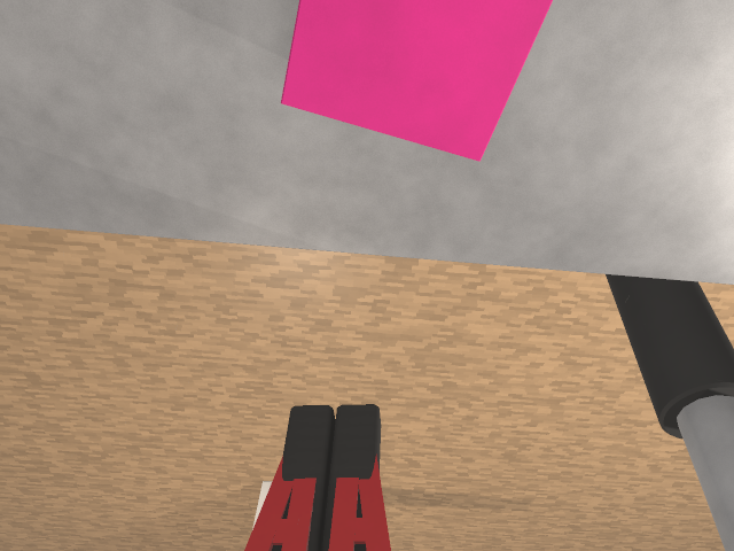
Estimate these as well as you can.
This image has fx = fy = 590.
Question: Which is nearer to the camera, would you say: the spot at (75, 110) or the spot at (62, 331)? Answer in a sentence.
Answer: The spot at (75, 110) is nearer the lens.

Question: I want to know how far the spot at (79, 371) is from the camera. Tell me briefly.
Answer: About 2.00 m from the camera.

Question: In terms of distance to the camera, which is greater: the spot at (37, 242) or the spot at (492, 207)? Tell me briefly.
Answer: Farther: the spot at (37, 242)

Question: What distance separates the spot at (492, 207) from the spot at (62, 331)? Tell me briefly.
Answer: roughly 1.79 m

